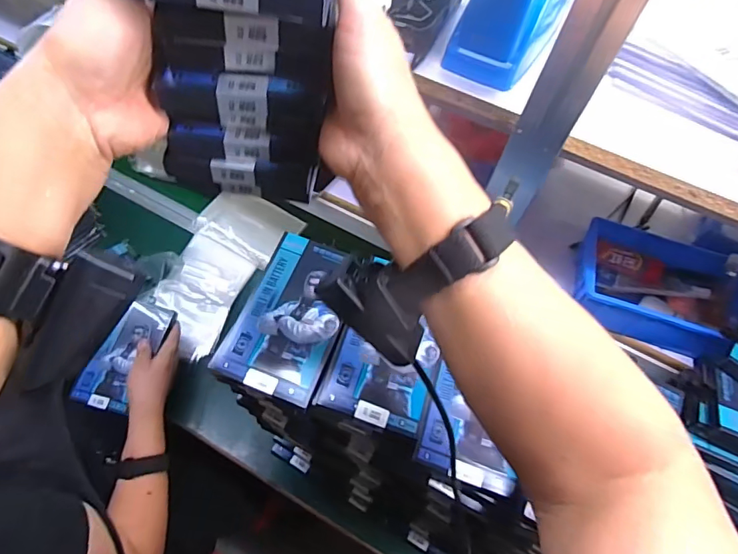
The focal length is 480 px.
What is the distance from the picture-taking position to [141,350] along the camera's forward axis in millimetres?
688

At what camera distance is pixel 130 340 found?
69.9cm

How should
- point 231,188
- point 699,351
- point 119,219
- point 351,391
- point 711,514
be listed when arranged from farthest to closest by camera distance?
1. point 119,219
2. point 699,351
3. point 351,391
4. point 231,188
5. point 711,514

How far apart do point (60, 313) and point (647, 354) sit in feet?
2.145

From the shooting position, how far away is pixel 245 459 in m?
0.715

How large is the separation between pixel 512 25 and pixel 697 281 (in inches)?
17.24

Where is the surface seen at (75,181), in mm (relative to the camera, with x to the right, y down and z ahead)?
(-154, -50, 244)

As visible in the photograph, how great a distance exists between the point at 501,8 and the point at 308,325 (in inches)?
12.60

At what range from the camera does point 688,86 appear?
1.502 ft

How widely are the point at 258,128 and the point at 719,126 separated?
411mm

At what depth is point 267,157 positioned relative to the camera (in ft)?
1.011

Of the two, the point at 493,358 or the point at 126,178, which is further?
the point at 126,178

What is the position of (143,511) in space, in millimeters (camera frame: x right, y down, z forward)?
(-283, 294, 587)

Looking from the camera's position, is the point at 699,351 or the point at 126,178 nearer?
the point at 699,351

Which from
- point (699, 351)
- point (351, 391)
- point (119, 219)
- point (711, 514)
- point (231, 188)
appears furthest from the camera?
point (119, 219)

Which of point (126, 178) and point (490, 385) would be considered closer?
point (490, 385)

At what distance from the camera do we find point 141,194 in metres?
0.943

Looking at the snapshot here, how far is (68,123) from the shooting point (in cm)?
23.1

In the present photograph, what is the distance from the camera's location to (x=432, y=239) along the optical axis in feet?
0.821

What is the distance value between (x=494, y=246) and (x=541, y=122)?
0.175 metres

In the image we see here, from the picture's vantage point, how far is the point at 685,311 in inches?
24.55

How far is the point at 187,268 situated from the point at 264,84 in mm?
635

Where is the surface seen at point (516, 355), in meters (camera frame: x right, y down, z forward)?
(0.073, 0.039, 0.244)
